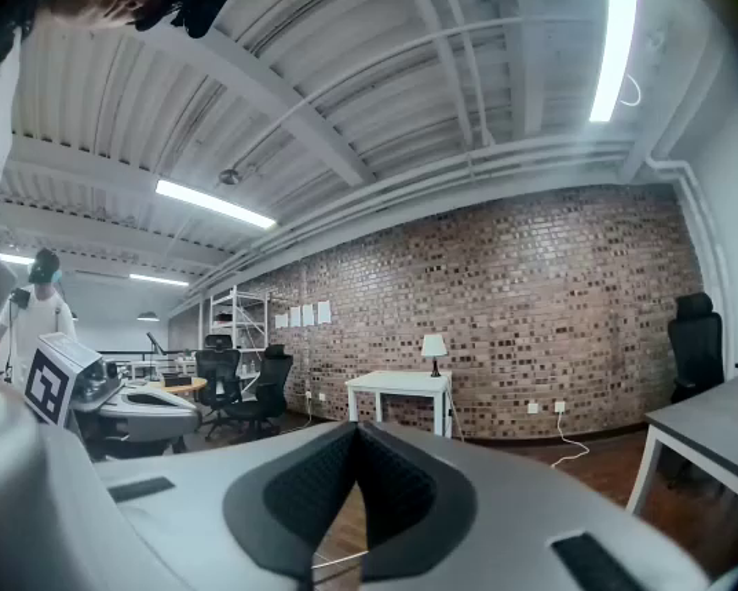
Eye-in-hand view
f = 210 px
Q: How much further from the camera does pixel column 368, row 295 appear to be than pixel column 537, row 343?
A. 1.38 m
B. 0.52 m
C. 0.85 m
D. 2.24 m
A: C.
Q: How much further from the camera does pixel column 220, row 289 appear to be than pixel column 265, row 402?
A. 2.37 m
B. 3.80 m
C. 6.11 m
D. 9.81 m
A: A.
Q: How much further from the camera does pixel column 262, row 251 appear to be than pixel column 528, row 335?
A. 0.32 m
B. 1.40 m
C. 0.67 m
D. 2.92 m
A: B.
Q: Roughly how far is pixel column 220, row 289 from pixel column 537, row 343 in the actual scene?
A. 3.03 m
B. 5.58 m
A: B.
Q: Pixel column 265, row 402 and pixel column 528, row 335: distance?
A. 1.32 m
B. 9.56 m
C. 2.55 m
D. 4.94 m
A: C.
